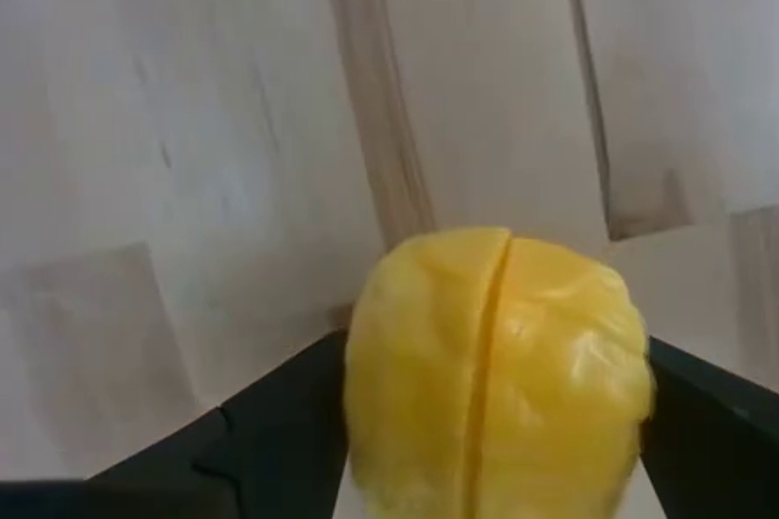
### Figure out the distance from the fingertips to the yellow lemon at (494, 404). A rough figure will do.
0.03 m in a straight line.

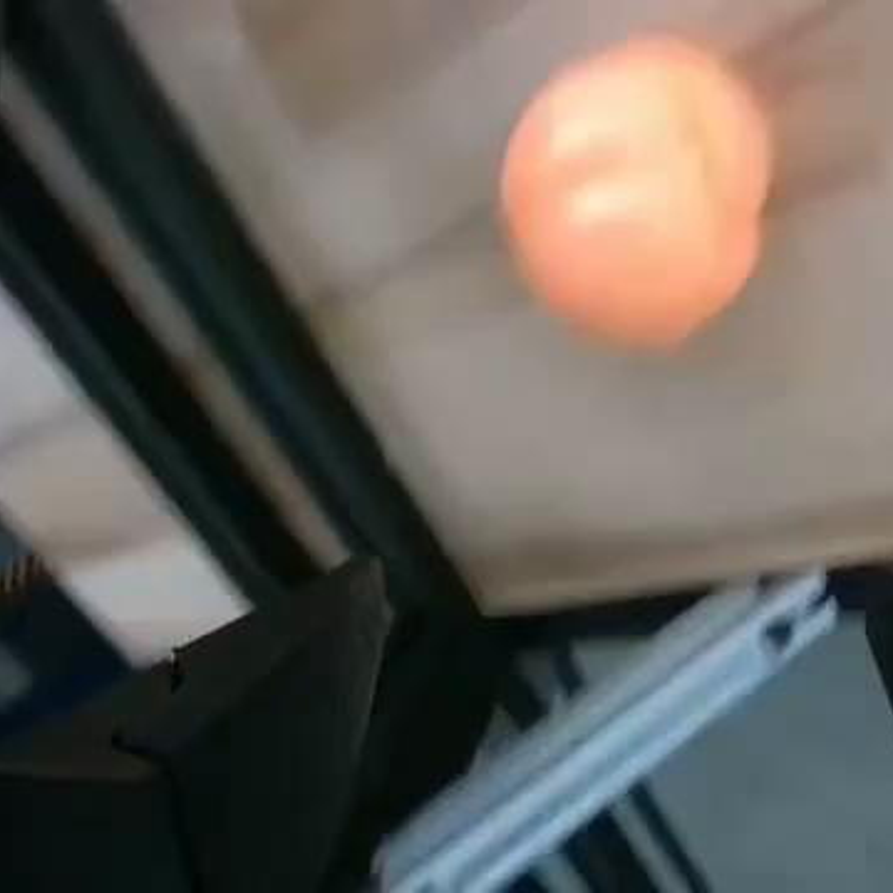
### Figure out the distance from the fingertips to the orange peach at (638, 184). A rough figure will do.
0.08 m in a straight line.

